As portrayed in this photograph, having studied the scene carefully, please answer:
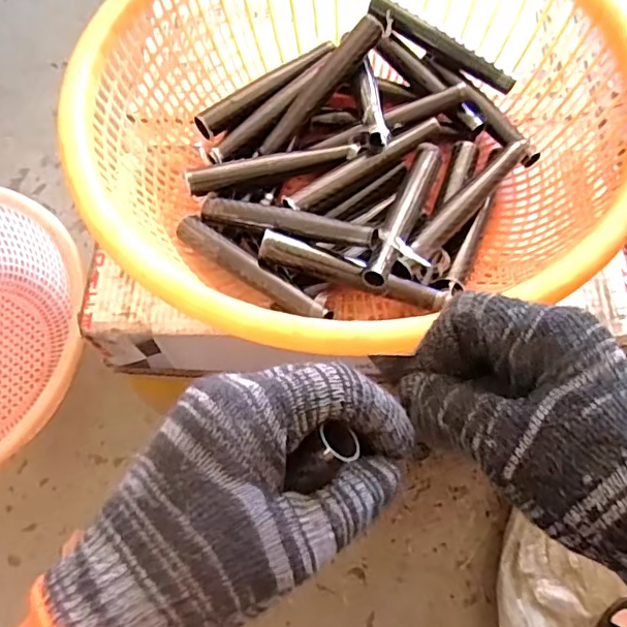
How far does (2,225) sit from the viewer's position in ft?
2.505

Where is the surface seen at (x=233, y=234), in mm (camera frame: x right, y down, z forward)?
(-67, -67, 489)

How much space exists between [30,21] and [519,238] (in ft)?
3.217

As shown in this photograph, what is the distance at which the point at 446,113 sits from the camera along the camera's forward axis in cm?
50.7

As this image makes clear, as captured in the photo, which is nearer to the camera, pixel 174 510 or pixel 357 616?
pixel 174 510

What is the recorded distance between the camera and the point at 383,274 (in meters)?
0.407

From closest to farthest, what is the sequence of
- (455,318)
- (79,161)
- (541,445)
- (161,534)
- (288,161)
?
(161,534), (541,445), (455,318), (79,161), (288,161)

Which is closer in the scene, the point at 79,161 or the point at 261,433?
the point at 261,433

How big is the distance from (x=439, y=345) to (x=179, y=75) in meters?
0.390

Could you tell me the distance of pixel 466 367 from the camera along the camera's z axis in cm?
23.3

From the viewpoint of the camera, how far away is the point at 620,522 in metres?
0.187

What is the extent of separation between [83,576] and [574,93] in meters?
0.474

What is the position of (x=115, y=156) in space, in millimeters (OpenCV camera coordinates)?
(-148, -117, 428)

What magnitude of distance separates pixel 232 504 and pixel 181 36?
0.444m

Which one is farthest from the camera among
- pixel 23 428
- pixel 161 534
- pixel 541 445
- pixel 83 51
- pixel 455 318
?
pixel 23 428

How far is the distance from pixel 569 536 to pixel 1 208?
0.766 m

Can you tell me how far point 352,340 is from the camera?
0.321 m

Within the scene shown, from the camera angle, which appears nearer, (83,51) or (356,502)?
(356,502)

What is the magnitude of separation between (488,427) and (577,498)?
37 mm

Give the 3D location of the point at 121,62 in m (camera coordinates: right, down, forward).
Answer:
(-0.150, -0.196, 0.450)

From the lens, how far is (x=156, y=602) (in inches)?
6.88

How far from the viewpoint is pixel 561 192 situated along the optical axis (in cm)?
45.1

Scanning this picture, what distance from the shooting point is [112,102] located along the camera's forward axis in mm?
439
